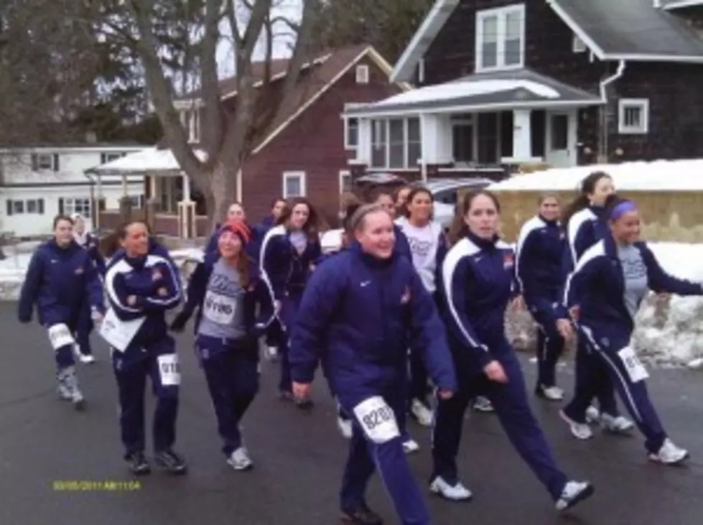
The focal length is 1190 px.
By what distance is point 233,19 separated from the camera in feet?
90.0

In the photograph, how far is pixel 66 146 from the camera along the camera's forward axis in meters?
61.2

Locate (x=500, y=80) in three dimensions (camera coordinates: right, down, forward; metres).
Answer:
(4.28, -5.25, 34.41)

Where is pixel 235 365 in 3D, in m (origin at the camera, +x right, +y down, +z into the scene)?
(-0.77, 0.68, 7.93)

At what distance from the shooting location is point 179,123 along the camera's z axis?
93.1 feet

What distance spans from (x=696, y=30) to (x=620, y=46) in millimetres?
3274

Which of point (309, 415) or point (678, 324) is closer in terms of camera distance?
point (309, 415)

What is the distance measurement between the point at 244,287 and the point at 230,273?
131mm

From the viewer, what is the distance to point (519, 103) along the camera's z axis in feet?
102

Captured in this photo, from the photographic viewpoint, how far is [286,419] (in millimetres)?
9789

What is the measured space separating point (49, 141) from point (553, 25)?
30853 mm

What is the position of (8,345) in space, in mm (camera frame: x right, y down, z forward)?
(-4425, 1065, 15398)

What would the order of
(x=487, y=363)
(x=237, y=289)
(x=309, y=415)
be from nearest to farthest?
1. (x=487, y=363)
2. (x=237, y=289)
3. (x=309, y=415)

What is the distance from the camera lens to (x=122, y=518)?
274 inches

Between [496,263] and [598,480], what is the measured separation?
5.47 ft

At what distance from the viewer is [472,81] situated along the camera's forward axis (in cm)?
3581

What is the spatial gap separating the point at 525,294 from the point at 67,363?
162 inches

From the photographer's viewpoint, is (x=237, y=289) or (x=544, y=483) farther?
(x=237, y=289)

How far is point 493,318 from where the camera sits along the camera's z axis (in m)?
6.80

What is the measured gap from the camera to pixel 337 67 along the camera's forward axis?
45.2 m

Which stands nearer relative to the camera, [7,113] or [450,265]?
[450,265]

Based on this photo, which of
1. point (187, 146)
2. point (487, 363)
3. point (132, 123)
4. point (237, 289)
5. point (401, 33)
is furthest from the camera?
point (132, 123)

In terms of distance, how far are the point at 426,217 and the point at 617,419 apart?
6.65 ft
